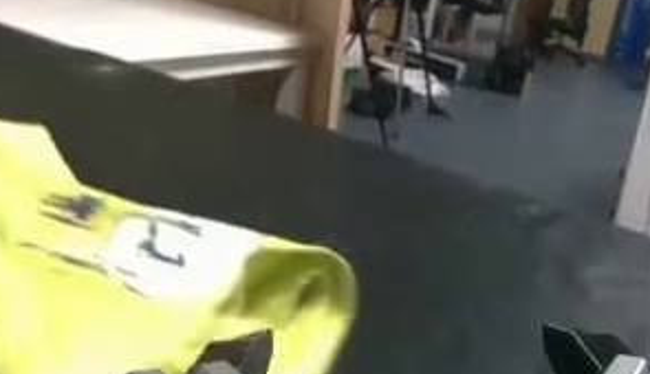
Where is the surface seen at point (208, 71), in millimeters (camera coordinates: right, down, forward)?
(-190, -191, 1214)

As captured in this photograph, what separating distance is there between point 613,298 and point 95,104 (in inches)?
20.99

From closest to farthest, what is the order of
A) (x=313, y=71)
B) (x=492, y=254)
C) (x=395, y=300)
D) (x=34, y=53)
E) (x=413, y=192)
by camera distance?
(x=395, y=300) → (x=492, y=254) → (x=413, y=192) → (x=34, y=53) → (x=313, y=71)

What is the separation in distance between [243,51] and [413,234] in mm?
787

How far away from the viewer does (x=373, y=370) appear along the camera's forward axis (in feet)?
1.242

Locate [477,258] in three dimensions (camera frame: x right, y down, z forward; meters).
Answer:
(0.112, 0.052, 0.526)

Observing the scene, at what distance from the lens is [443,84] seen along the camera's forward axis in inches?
189.19

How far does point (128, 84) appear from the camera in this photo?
841 millimetres

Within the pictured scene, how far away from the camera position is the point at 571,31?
20.038ft

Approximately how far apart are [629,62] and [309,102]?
214.13 inches

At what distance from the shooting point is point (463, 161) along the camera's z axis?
11.513 feet

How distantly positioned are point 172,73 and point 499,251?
2.404ft

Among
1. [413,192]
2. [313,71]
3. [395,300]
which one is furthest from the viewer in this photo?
[313,71]

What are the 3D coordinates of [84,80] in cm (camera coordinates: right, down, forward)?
(-26.8, -12.0, 83.3)

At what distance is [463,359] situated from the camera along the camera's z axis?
1.315 ft

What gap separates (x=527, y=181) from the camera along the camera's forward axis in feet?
10.989

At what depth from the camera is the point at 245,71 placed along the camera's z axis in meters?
1.404

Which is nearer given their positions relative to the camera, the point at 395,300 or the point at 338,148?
the point at 395,300

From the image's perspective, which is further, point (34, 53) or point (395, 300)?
point (34, 53)

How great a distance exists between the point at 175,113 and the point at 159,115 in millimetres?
20

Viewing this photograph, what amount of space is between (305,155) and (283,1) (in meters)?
1.134

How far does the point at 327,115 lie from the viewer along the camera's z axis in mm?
1378

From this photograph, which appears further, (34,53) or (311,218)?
(34,53)
